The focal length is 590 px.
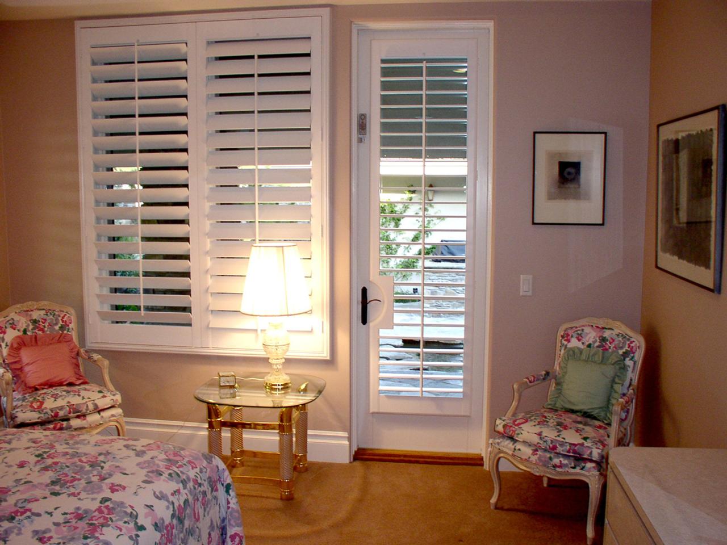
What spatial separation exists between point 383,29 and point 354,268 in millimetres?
1397

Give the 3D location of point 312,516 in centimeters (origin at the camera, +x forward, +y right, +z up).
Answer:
(291, -25, -120)

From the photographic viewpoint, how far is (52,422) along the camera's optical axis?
3098 mm

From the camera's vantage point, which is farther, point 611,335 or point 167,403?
point 167,403

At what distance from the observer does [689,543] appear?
1.44 metres

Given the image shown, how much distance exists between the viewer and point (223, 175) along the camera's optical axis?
11.4 ft

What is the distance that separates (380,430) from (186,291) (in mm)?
1480

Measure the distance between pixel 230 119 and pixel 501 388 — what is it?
2.23 m

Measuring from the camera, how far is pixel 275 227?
136 inches

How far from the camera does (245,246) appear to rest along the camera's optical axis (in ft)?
11.4

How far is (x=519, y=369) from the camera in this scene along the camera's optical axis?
3.42m

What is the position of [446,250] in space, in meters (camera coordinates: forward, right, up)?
(3.47, 0.48, 0.13)

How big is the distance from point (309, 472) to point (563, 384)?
1502 millimetres

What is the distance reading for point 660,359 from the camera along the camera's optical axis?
3.06m

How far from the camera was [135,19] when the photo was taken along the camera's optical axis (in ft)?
11.5

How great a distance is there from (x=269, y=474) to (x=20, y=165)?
2474mm

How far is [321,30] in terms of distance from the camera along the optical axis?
3316mm

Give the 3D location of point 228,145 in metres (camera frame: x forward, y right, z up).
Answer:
(3.44, -0.79, 0.74)

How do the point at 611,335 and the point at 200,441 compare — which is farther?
the point at 200,441

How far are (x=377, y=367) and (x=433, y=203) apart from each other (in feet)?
3.43
